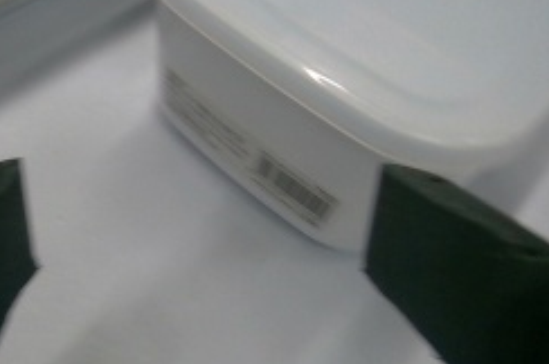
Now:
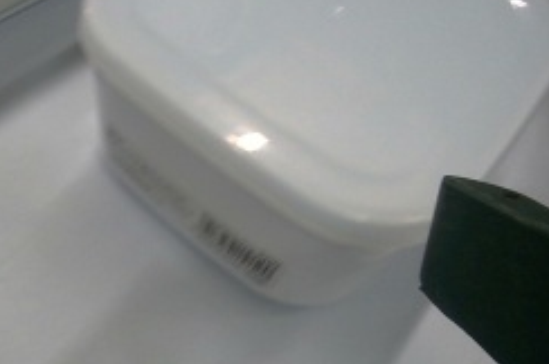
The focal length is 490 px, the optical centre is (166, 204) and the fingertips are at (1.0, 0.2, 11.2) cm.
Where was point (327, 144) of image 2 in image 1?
[394, 75]
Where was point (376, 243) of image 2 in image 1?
[450, 165]
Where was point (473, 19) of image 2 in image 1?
out of view
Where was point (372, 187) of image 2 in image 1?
[440, 112]
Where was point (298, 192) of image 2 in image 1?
[365, 115]
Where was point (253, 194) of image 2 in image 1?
[319, 120]
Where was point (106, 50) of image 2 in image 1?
out of view
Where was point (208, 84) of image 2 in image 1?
[276, 19]
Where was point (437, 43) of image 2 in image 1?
out of view
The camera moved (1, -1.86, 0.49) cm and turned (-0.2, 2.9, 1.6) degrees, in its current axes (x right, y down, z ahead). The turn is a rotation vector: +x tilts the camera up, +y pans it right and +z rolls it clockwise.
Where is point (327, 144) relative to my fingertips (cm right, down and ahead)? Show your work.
In image 1: (394, 75)
Lens distortion: small
With the camera's turn undone = (394, 75) rotated by (0.2, -2.9, -1.6) degrees = (361, 70)
Parallax in y = 70 − 144 = -74 px
Pixels from centre = 70 − 204 = -134 px
Depth = (focal length × move down − pixels from centre × move ahead) / parallax = (490 × (-1.86) − (-134) × 0.49) / (-74) = (-911.4 − (-65.66)) / (-74) = -845.74 / (-74) = 11.4 cm
Right of the camera = (x − centre x) × depth / focal length = (327 − 166) × 11.4 / 490 = 3.7 cm
Down from the camera = (y − centre y) × depth / focal length = (144 − 204) × 11.4 / 490 = -1.4 cm
From the fingertips = (right, down, depth) − fingertips = (3.7, -1.4, 11.4) − (1.0, 0.2, 11.2) = (2.7, -1.6, 0.2) cm
Is that point where the fingertips would close? maybe
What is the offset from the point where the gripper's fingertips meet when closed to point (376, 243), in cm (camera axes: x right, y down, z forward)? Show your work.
In image 1: (450, 165)
Lens distortion: small
With the camera's turn undone = (450, 165) rotated by (0.2, -2.9, -1.6) degrees = (417, 157)
Parallax in y = 157 − 243 = -86 px
Pixels from centre = 157 − 204 = -47 px
Depth = (focal length × move down − pixels from centre × move ahead) / parallax = (490 × (-1.86) − (-47) × 0.49) / (-86) = (-911.4 − (-23.03)) / (-86) = -888.37 / (-86) = 10.3 cm
Right of the camera = (x − centre x) × depth / focal length = (376 − 166) × 10.3 / 490 = 4.4 cm
Down from the camera = (y − centre y) × depth / focal length = (243 − 204) × 10.3 / 490 = 0.8 cm
From the fingertips = (right, down, depth) − fingertips = (4.4, 0.8, 10.3) − (1.0, 0.2, 11.2) = (3.4, 0.6, -0.9) cm
Is that point where the fingertips would close? maybe
